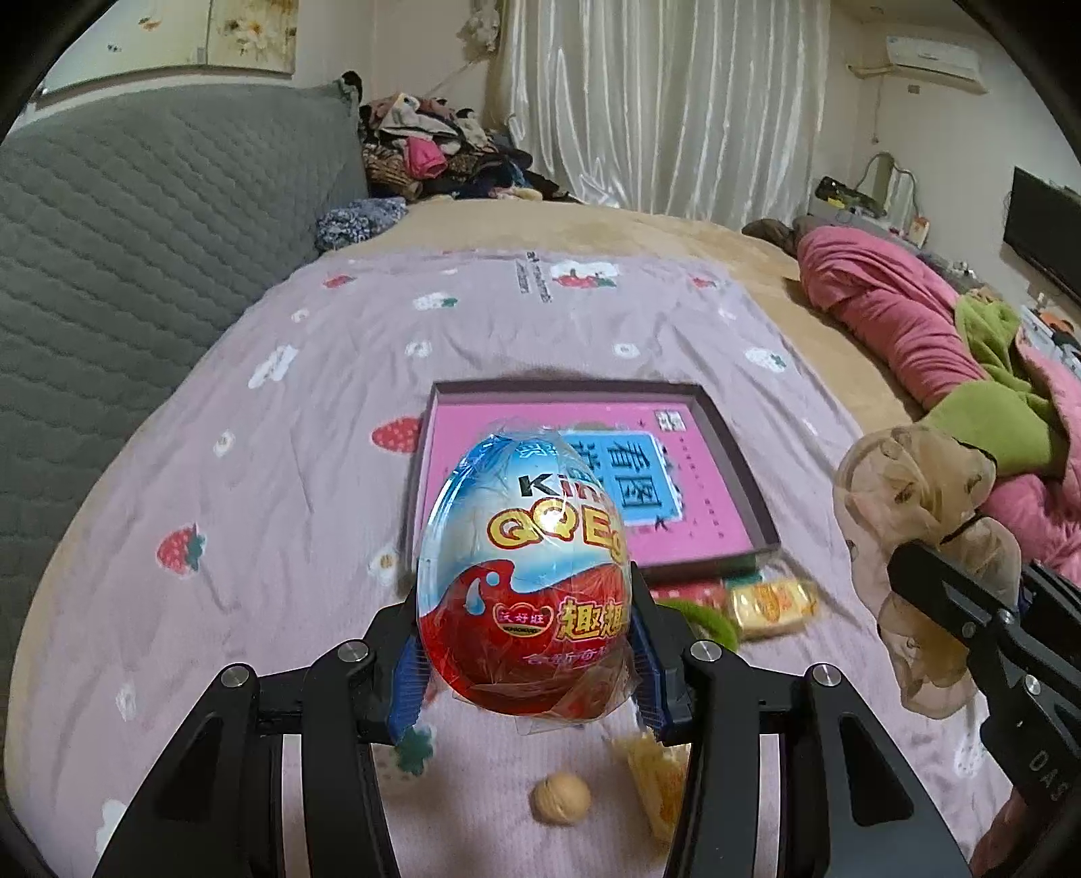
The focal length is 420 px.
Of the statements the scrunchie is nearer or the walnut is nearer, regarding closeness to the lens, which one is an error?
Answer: The walnut is nearer
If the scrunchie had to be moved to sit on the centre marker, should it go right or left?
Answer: Left
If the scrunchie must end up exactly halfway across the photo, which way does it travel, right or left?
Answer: Left
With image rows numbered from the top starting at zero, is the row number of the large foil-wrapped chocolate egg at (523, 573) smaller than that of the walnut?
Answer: Yes
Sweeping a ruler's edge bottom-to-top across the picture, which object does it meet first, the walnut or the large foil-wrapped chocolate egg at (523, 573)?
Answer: The walnut
